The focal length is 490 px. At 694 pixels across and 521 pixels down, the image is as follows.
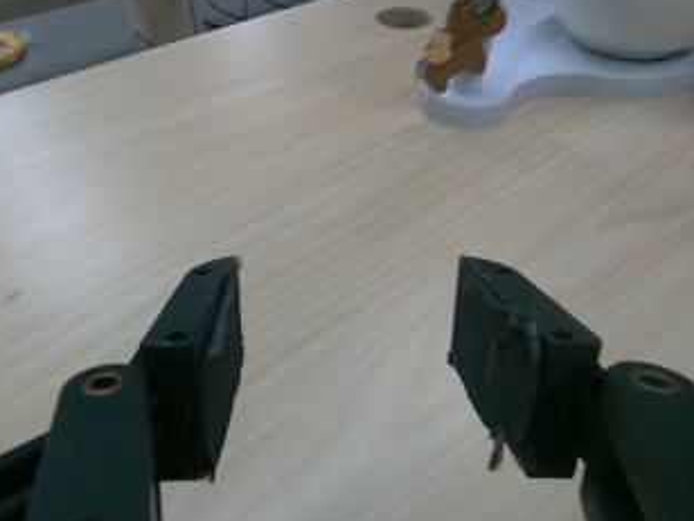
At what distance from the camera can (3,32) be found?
1726 mm

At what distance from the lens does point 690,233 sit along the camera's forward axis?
253 millimetres

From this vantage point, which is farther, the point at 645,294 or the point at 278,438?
the point at 645,294

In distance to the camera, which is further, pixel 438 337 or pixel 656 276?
pixel 656 276

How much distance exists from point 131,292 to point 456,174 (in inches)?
7.14

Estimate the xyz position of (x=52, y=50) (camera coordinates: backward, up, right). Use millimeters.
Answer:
(-1721, 777, -1088)

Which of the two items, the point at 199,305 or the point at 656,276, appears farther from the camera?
the point at 656,276

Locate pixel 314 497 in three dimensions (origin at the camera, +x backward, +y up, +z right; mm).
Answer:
(-160, -78, -11)

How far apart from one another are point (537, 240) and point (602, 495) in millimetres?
191

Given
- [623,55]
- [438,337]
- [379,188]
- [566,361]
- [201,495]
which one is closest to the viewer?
[566,361]

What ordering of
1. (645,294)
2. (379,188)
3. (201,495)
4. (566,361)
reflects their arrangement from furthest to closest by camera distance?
(379,188) → (645,294) → (201,495) → (566,361)

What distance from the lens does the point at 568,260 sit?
237 mm

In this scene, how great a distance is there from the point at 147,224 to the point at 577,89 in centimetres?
29.0

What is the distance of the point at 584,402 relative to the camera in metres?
0.074

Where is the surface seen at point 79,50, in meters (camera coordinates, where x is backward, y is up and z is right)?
(-1.729, 0.776, -0.988)

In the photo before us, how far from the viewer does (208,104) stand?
32.4 centimetres

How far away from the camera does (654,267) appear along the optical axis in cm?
23.6

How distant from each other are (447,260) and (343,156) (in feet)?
0.308

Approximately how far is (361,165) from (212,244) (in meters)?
0.099

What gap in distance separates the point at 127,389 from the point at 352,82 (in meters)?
0.319

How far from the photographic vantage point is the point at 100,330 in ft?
0.654

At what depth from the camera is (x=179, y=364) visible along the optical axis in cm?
6.9

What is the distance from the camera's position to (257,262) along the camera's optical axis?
0.751 ft
